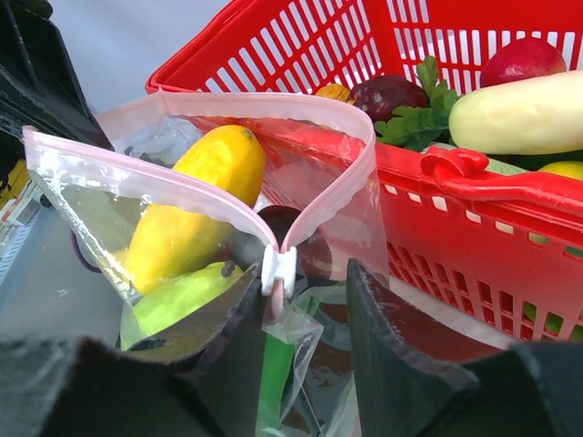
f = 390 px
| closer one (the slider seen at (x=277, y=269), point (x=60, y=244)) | The slider seen at (x=277, y=269) |
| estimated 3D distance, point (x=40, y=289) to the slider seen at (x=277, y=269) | 69.1 cm |
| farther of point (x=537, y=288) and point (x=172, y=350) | Point (x=537, y=288) |
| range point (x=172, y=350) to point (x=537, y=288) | 20.9 cm |
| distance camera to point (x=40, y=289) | 67.4 cm |
